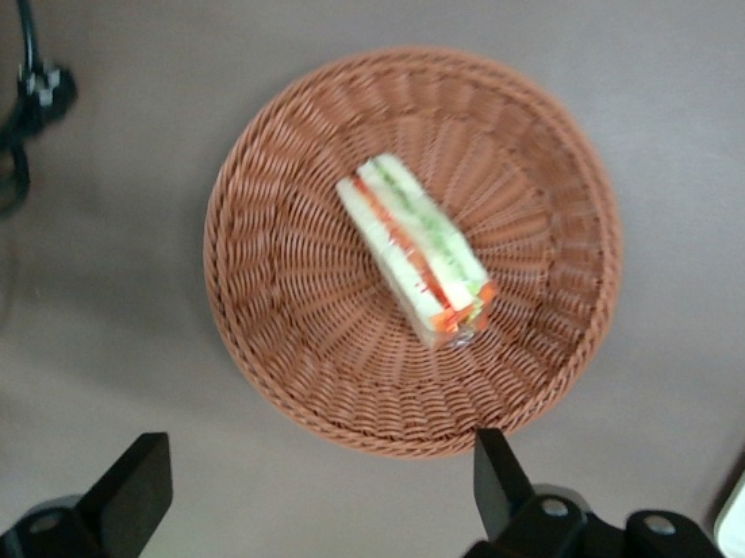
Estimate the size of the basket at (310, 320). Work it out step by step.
Physical size ≈ 29.0 cm
Edges: (204, 252), (619, 252)
Apparent size = 619 − 204 = 415 px
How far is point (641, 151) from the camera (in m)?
0.405
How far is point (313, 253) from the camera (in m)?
0.410
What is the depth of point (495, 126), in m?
0.380
